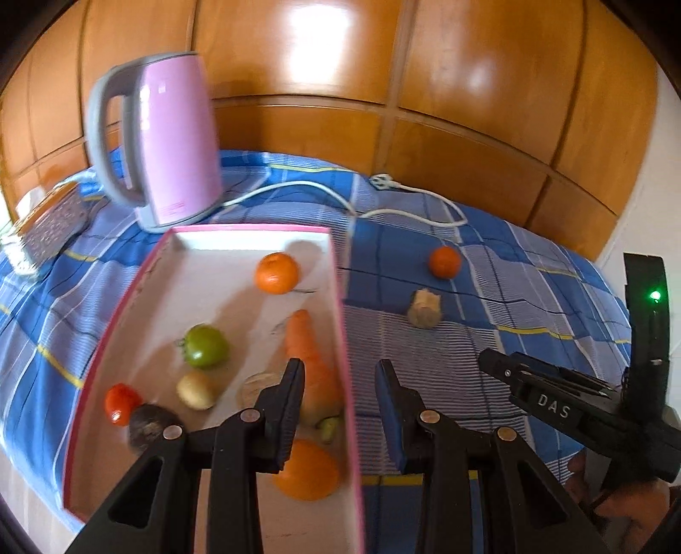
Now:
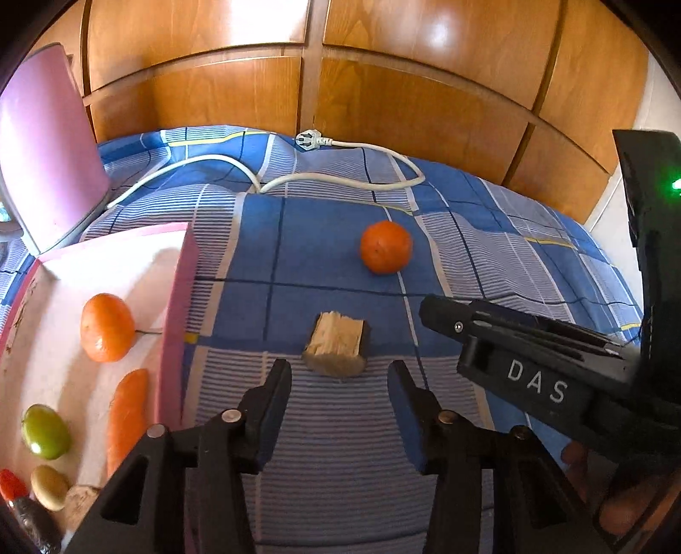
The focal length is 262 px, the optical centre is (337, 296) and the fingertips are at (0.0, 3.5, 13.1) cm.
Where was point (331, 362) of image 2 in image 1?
[423, 316]
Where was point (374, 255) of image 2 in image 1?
[439, 266]
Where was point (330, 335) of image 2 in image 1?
[425, 298]
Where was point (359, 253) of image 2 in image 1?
[428, 265]
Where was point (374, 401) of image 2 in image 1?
[445, 343]
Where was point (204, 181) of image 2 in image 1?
[313, 201]
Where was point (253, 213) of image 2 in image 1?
[359, 231]
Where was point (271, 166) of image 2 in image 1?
[359, 199]
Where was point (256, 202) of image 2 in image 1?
[360, 224]
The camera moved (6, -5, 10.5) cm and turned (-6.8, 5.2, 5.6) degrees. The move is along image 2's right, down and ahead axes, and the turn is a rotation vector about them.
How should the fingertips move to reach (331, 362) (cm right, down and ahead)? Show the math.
Same point in image 1: (423, 316)
Lens distortion: small
Corrected for the turn = (423, 316) rotated by (6.8, -5.2, -5.6) degrees = (397, 278)
Disparity in y = 278 - 362 = -84 px
Pixels from centre = 278 - 296 = -18 px
Depth = (focal length * move down - pixels from centre * move ahead) / disparity = (262 * (-5) - (-18) * 10.5) / (-84) = (-1310 - (-189)) / (-84) = -1121 / (-84) = 13.3 cm
Right of the camera = (x - centre x) * depth / focal length = (331 - 337) * 13.3 / 262 = -0.3 cm
Down from the camera = (y - centre y) * depth / focal length = (362 - 296) * 13.3 / 262 = 3.4 cm
Offset = (right, down, depth) - fingertips = (-0.3, 3.4, 13.3) - (0.0, 3.5, 13.1) = (-0.3, -0.1, 0.2) cm
Would closing now pinch that exact spot? yes
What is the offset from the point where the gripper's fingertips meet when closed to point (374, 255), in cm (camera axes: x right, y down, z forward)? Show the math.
Same point in image 1: (439, 266)
Lens distortion: too large to triangulate
Estimated depth ≈ 18.2 cm
Right of the camera = (x - centre x) * depth / focal length = (374 - 337) * 18.2 / 262 = 2.6 cm
Down from the camera = (y - centre y) * depth / focal length = (255 - 296) * 18.2 / 262 = -2.8 cm
Offset = (right, down, depth) - fingertips = (2.6, -2.8, 18.2) - (0.0, 3.5, 13.1) = (2.6, -6.3, 5.1) cm
Would closing now pinch that exact spot? no
